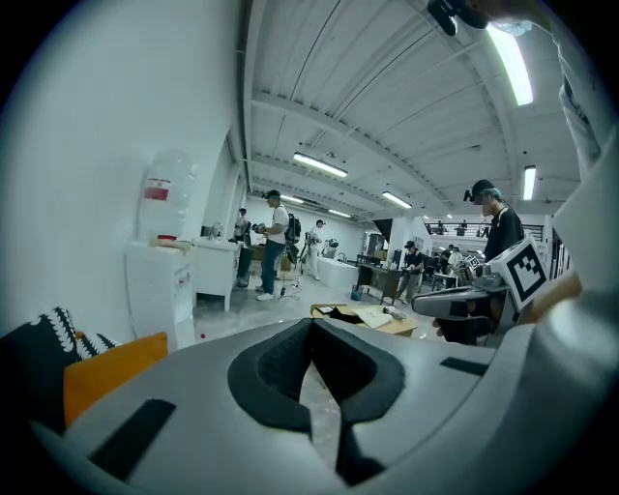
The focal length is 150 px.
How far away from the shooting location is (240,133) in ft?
6.704

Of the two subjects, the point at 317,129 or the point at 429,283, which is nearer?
the point at 317,129

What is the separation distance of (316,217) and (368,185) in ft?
5.831

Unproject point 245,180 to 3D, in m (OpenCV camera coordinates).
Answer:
(-1.895, -1.912, 3.888)

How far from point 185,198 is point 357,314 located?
139.6 cm

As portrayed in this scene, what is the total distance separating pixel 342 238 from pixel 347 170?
2098 millimetres

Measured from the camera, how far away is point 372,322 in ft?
3.190

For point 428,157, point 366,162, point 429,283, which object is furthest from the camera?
point 429,283

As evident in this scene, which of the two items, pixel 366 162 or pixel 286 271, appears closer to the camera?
pixel 366 162

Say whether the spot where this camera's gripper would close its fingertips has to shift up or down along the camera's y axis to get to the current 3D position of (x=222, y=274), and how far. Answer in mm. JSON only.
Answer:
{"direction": "down", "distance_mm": 276}

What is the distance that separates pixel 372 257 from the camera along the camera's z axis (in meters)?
4.361

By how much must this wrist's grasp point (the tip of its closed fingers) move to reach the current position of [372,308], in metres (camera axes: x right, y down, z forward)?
(0.581, 0.543, 1.111)

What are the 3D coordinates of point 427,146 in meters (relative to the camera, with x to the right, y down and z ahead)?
(1.887, -1.582, 1.677)

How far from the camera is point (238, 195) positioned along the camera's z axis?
3787mm

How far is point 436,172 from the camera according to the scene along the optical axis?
2.202 meters

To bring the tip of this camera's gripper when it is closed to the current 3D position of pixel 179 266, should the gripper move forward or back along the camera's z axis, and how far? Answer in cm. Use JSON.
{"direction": "forward", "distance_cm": 46.3}

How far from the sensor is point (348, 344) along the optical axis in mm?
65

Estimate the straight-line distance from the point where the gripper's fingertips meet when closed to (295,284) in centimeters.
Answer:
307.0

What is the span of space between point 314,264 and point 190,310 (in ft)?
10.808

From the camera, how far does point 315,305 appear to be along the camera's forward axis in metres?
1.239

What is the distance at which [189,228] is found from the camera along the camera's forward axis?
117.7 centimetres

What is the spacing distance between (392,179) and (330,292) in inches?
118.11

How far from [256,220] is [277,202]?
260.0 centimetres

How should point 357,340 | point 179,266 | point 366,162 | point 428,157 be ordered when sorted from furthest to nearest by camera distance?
point 366,162
point 428,157
point 179,266
point 357,340

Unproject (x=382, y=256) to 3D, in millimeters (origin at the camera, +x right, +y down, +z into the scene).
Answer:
(2449, 400, 4552)

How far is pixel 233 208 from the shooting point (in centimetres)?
366.6

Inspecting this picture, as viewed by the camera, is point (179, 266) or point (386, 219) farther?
point (386, 219)
